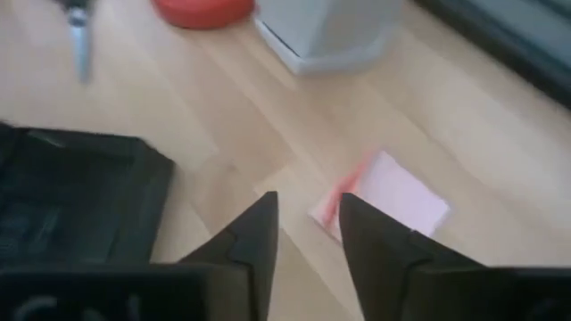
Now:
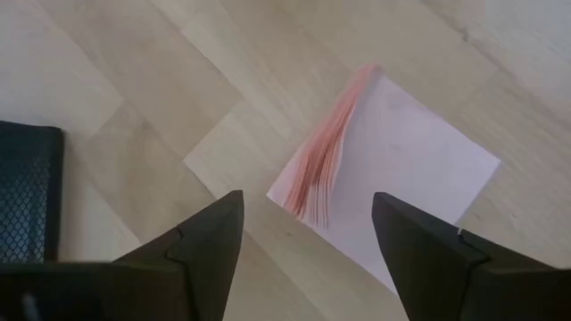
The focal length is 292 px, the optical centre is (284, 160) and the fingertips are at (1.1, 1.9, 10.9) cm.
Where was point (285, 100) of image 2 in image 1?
[324, 161]
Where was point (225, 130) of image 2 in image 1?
[284, 174]
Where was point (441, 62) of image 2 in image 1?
[417, 149]
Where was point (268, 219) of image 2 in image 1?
[307, 232]
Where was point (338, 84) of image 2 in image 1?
[357, 155]
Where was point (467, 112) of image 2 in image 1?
[433, 179]
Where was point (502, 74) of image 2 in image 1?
[452, 160]
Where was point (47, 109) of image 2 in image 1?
[163, 146]
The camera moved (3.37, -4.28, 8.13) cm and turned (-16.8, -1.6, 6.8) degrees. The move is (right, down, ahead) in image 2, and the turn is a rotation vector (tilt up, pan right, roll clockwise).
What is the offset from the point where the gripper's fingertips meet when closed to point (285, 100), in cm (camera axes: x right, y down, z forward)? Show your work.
In image 1: (324, 161)
Lens distortion: small
With the camera's turn undone = (324, 161) rotated by (16.8, 1.6, -6.8) degrees = (329, 67)
Parallax in x = 329 - 285 = 44 px
Pixels from centre = 329 - 284 = 45 px
Depth = (focal length × move right - pixels from centre × move ahead) / parallax = (292 × 3.37 - 45 × 8.13) / 44 = (984.04 - 365.85) / 44 = 618.19 / 44 = 14.0 cm
Right of the camera = (x - centre x) × depth / focal length = (285 - 284) × 14.0 / 292 = 0.0 cm
Down from the camera = (y - centre y) × depth / focal length = (100 - 160) × 14.0 / 292 = -2.9 cm
From the fingertips = (right, down, depth) - fingertips = (0.0, -2.9, 14.0) - (1.1, 1.9, 10.9) = (-1.1, -4.8, 3.1) cm
Between the fingers? no
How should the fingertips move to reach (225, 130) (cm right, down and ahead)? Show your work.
In image 1: (284, 174)
Lens distortion: small
With the camera's turn undone = (284, 174) rotated by (16.8, 1.6, -6.8) degrees = (289, 86)
Parallax in x = 289 - 225 = 64 px
Pixels from centre = 289 - 284 = 5 px
Depth = (focal length × move right - pixels from centre × move ahead) / parallax = (292 × 3.37 - 5 × 8.13) / 64 = (984.04 - 40.65) / 64 = 943.39 / 64 = 14.7 cm
Right of the camera = (x - centre x) × depth / focal length = (225 - 284) × 14.7 / 292 = -3.0 cm
Down from the camera = (y - centre y) × depth / focal length = (130 - 160) × 14.7 / 292 = -1.5 cm
From the fingertips = (right, down, depth) - fingertips = (-3.0, -1.5, 14.7) - (1.1, 1.9, 10.9) = (-4.1, -3.4, 3.8) cm
Between the fingers? no
